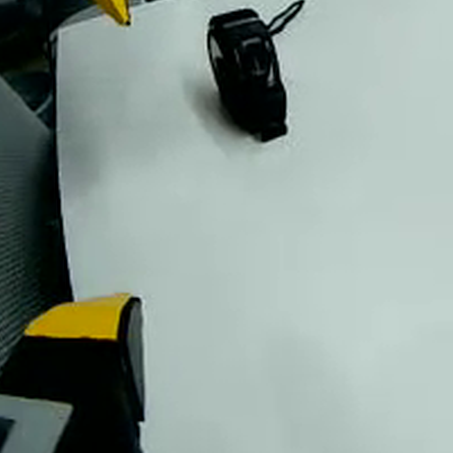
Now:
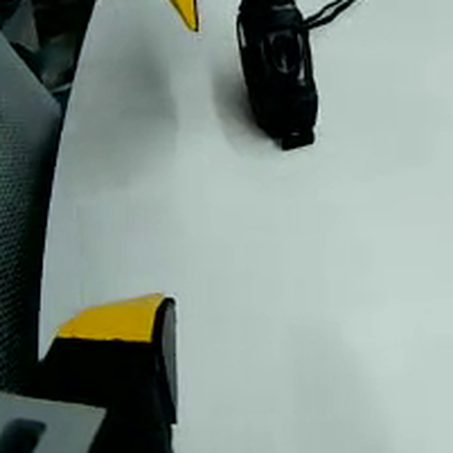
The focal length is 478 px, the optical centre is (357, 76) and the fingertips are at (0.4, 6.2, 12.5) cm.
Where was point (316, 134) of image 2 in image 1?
[288, 126]
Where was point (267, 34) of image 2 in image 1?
[240, 43]
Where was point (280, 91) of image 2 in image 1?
[254, 91]
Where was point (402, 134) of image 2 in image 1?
[361, 121]
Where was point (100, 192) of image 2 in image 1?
[92, 202]
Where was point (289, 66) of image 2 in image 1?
[261, 69]
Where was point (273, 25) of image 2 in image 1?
[245, 35]
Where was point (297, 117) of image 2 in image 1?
[271, 111]
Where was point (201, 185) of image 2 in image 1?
[186, 187]
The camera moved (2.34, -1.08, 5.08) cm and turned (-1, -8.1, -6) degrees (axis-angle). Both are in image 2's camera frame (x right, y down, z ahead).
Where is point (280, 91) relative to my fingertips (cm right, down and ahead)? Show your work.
In image 1: (254, 91)
Lens distortion: small
Without the rotation = (254, 91) rotated by (1, 8.1, 6) degrees = (322, 75)
Shift in x = 322 - 280 = 42 px
Pixels from centre = 322 - 357 = -35 px
Depth = (focal length * move right - pixels from centre * move ahead) / shift = (478 * 2.34 - (-35) * 5.08) / 42 = (1118.52 - (-177.8)) / 42 = 1296.32 / 42 = 30.9 cm
Right of the camera = (x - centre x) * depth / focal length = (280 - 357) * 30.9 / 478 = -5.0 cm
Down from the camera = (y - centre y) * depth / focal length = (91 - 76) * 30.9 / 478 = 1.0 cm
Offset = (right, down, depth) - fingertips = (-5.0, 1.0, 30.9) - (0.4, 6.2, 12.5) = (-5.4, -5.2, 18.4) cm
Between the fingers? no
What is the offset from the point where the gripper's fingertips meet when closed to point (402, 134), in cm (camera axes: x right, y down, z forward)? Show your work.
In image 1: (361, 121)
Lens distortion: small
Without the rotation = (361, 121) rotated by (1, 8.1, 6) degrees = (425, 117)
Shift in x = 425 - 402 = 23 px
Pixels from centre = 425 - 357 = 68 px
Depth = (focal length * move right - pixels from centre * move ahead) / shift = (478 * 2.34 - 68 * 5.08) / 23 = (1118.52 - 345.44) / 23 = 773.08 / 23 = 33.6 cm
Right of the camera = (x - centre x) * depth / focal length = (402 - 357) * 33.6 / 478 = 3.2 cm
Down from the camera = (y - centre y) * depth / focal length = (134 - 76) * 33.6 / 478 = 4.1 cm
Offset = (right, down, depth) - fingertips = (3.2, 4.1, 33.6) - (0.4, 6.2, 12.5) = (2.8, -2.1, 21.1) cm
Between the fingers? no
